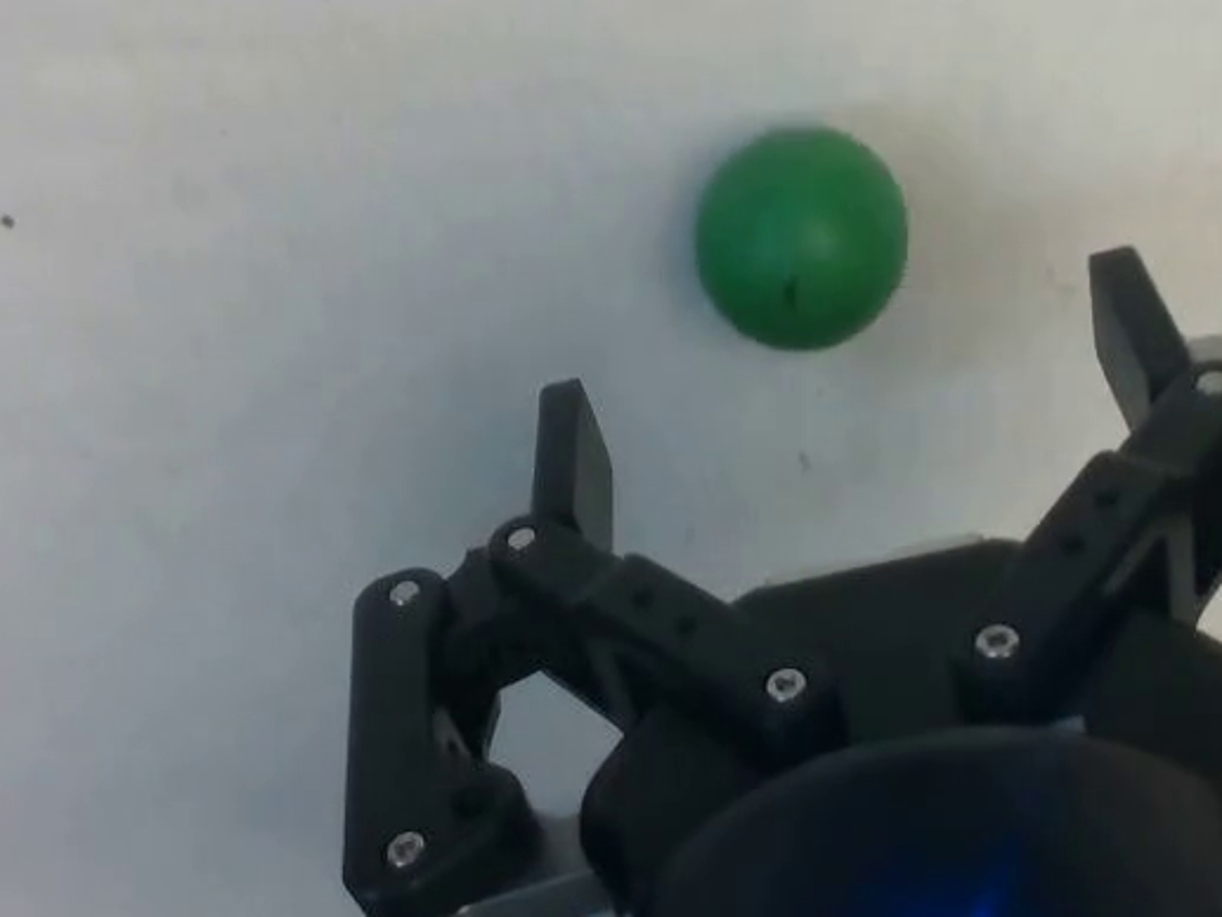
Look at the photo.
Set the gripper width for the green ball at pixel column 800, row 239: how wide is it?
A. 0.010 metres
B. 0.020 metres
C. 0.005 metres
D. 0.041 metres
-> D
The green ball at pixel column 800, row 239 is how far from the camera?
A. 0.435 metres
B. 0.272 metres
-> B
